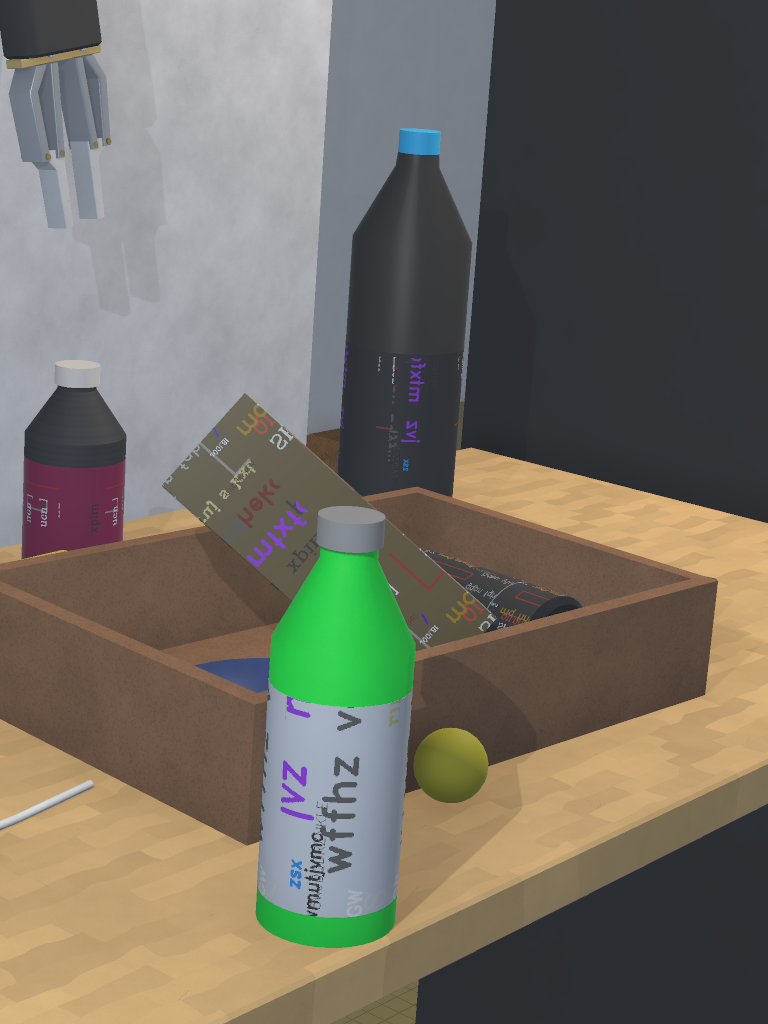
[request] Between the spot at pixel 244,679 and the ball near 450,765, what's the distance?
1: 19 cm 2: 38 cm 3: 76 cm
[reply] 1
[request] Where along the depth axis is the spot at pixel 546,370, counting from the camera?
1: 399 cm 2: 862 cm 3: 185 cm
[reply] 3
[request] I need the actual distance from the bottle near 405,330 to the spot at pixel 516,123, not the on-screen one.
1: 40 cm 2: 59 cm 3: 89 cm
[reply] 1
[request] Determine whether the ball near 450,765 is positioned farther from the camera than the bottle near 405,330.
1: No 2: Yes
[reply] 1
[request] Q: distance between the spot at pixel 546,370 and the spot at pixel 180,554?
1: 114 cm 2: 63 cm
[reply] 2
[request] Measured from the camera, is the spot at pixel 468,206 farther than the spot at pixel 244,679?
1: No 2: Yes
[reply] 2
